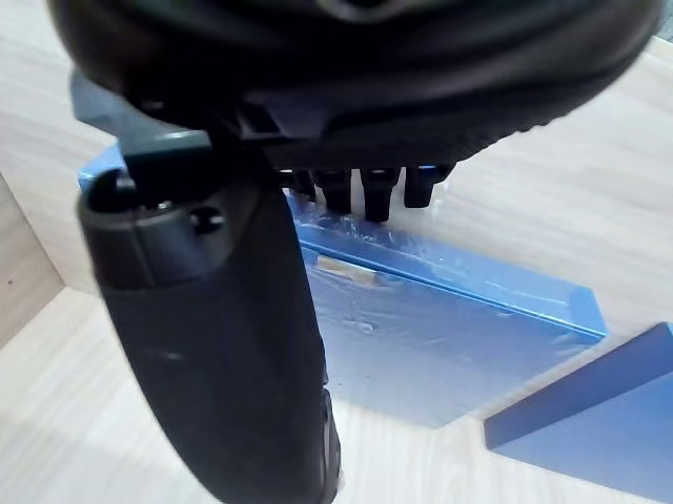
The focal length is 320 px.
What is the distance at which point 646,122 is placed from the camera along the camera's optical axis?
0.134m

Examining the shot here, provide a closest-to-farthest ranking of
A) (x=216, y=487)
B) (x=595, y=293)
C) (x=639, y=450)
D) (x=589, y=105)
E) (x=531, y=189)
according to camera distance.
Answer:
(x=216, y=487) → (x=589, y=105) → (x=531, y=189) → (x=595, y=293) → (x=639, y=450)

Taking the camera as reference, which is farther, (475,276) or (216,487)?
(475,276)

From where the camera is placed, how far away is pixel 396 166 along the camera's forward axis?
0.231 feet

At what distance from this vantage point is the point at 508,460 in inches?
13.17

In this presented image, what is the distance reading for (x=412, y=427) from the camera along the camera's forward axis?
0.330 meters

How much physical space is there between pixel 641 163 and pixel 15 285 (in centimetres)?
47.2

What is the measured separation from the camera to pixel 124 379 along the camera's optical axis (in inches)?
11.70

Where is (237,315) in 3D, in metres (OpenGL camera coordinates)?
(-0.017, -0.010, -0.051)

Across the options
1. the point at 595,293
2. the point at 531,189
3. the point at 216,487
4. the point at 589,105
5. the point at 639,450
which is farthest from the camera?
the point at 639,450

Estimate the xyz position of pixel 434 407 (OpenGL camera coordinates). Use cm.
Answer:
(8.0, -13.4, -27.8)

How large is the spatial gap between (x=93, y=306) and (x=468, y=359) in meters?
0.373

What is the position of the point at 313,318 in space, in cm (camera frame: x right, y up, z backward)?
(-0.7, -1.5, -7.6)

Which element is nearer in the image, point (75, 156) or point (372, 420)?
point (75, 156)

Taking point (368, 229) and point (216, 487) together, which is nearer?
point (216, 487)

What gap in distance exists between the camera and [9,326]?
0.955ft

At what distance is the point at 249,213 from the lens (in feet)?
0.173

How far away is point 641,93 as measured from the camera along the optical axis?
0.418ft

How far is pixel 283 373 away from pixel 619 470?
0.420 metres

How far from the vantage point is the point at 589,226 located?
17.2 centimetres

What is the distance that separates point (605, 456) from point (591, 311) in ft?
0.776

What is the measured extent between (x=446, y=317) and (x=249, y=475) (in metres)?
0.120

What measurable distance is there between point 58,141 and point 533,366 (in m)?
0.334
